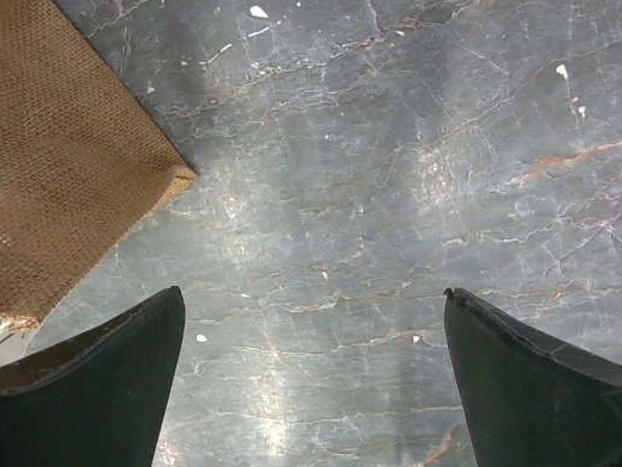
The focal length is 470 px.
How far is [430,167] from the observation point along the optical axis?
270 mm

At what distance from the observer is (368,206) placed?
0.285 metres

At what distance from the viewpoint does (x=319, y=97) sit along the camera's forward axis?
26.2 cm

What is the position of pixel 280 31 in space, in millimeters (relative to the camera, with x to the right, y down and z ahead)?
(-16, -107, 251)

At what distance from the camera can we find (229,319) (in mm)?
336

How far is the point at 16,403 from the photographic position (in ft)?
0.217

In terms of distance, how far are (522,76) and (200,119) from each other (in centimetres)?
17.9

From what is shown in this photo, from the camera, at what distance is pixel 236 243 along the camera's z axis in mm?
309

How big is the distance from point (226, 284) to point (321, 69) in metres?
0.155

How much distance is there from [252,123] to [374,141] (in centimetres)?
7.2

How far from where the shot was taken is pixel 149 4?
0.254 meters

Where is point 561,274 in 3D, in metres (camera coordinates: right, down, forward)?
(0.157, 0.026, 0.286)

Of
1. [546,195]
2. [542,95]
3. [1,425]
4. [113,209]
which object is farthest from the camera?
[546,195]

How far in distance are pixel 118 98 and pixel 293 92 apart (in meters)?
0.099

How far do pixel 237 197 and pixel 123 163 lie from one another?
0.229 feet

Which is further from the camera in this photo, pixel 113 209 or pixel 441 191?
pixel 441 191

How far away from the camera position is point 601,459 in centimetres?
6.6

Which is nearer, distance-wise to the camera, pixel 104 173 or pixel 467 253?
pixel 104 173

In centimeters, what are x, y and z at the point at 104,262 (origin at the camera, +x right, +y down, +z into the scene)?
(-14.6, 2.1, 33.0)

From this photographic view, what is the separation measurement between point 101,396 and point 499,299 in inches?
10.45

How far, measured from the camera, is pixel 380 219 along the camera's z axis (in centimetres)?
28.7

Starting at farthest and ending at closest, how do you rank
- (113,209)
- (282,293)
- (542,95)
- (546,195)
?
(282,293)
(546,195)
(542,95)
(113,209)

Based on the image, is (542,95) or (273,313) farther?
(273,313)
